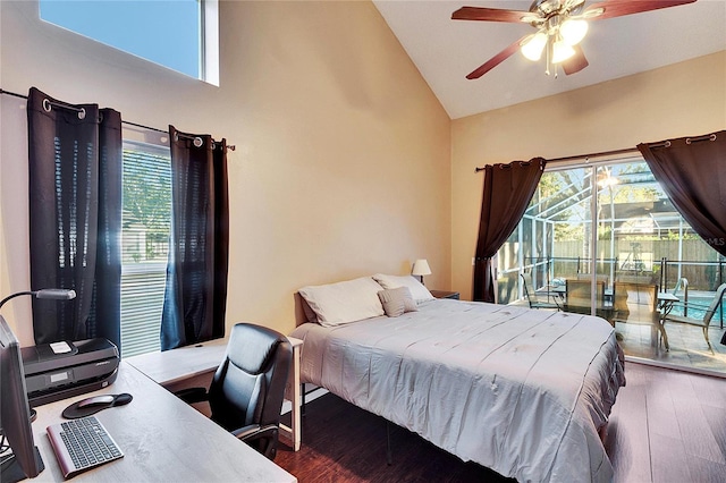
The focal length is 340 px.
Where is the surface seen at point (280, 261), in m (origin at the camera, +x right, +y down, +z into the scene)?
(-0.67, 0.16, 2.79)

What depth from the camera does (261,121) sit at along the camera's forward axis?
2686mm

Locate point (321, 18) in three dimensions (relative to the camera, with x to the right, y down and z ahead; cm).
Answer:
(-38, -205, 315)

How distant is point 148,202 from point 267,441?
159 centimetres

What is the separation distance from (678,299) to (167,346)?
4838mm

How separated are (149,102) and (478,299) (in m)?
4.20

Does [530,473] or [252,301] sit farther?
[252,301]

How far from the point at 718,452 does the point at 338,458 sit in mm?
2396

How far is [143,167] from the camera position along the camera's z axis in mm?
2107

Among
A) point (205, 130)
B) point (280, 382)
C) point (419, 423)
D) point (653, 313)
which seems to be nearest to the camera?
point (280, 382)

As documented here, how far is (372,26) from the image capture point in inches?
147

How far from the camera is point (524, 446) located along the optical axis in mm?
1583

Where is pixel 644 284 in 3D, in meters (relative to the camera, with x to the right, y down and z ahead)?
(3.15, 0.47, 3.83)

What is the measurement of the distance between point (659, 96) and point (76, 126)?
499 cm

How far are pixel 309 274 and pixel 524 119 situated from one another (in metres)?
3.45

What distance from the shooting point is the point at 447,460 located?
215 cm

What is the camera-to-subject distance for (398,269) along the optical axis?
13.3ft

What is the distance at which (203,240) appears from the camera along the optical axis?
2.27 meters

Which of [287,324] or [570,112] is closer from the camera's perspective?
[287,324]

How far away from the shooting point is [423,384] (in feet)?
6.36

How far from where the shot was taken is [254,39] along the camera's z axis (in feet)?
8.62

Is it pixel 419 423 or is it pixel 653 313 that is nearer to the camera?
pixel 419 423

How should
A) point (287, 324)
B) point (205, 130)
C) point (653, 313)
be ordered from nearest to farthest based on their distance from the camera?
point (205, 130) < point (287, 324) < point (653, 313)
